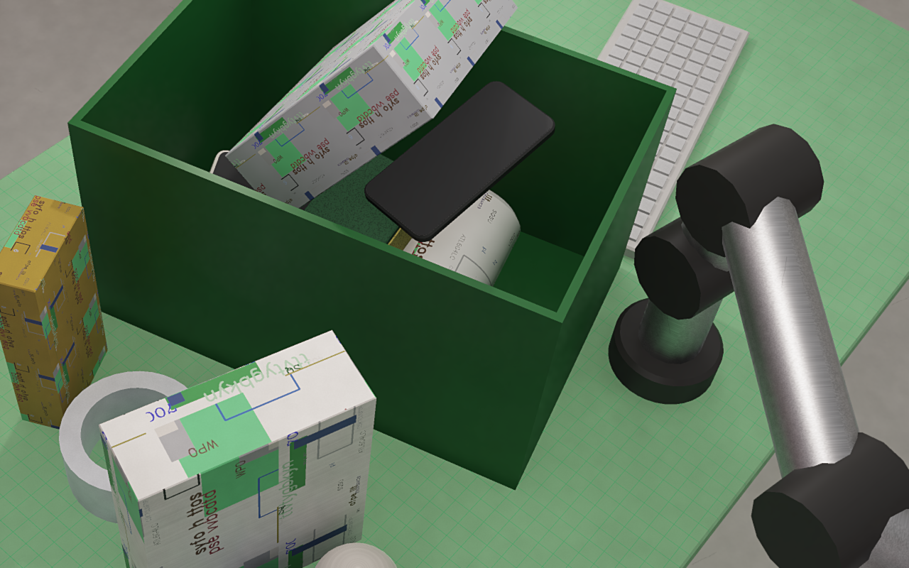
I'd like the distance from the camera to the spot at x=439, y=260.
40.0 inches
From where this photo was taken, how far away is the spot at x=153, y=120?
41.1 inches
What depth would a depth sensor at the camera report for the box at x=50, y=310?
36.4 inches
